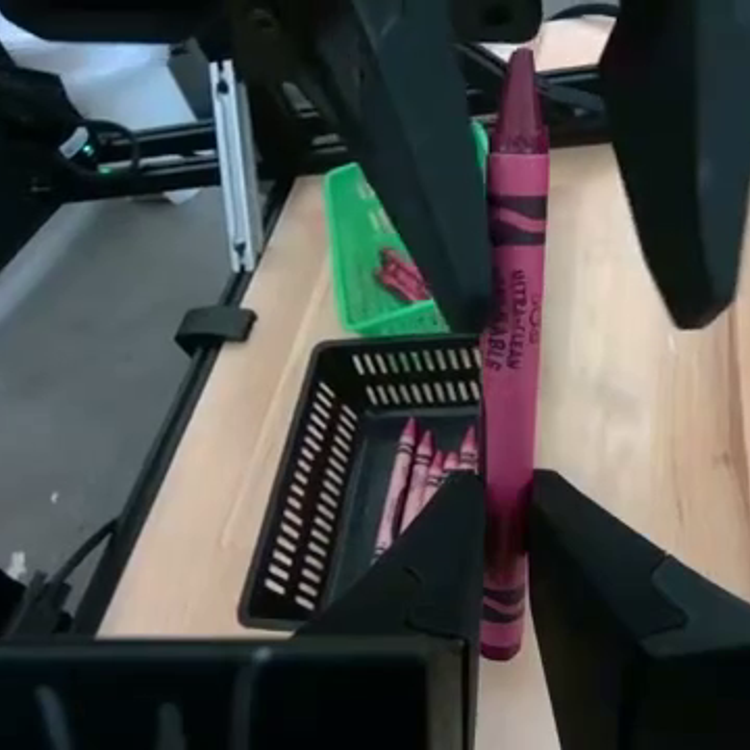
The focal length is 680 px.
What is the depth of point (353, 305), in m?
0.400
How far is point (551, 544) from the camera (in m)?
0.088
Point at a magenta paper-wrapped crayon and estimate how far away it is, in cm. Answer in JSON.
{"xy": [517, 157], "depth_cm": 8.2}
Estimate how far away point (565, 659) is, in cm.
8.4
